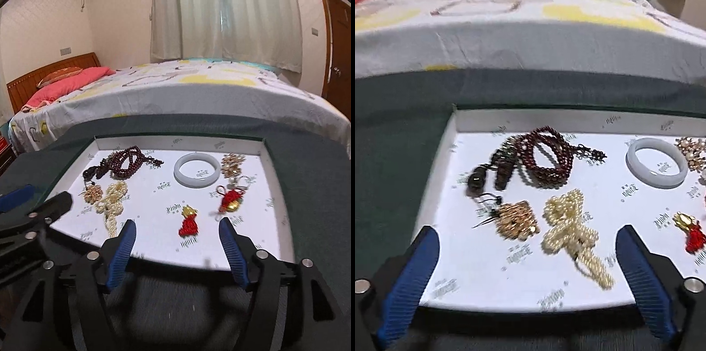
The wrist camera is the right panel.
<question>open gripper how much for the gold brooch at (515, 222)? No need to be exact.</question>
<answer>~0.03 metres</answer>
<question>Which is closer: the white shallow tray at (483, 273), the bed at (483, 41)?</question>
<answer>The white shallow tray</answer>
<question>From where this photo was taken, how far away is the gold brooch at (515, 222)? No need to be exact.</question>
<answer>~0.21 metres</answer>
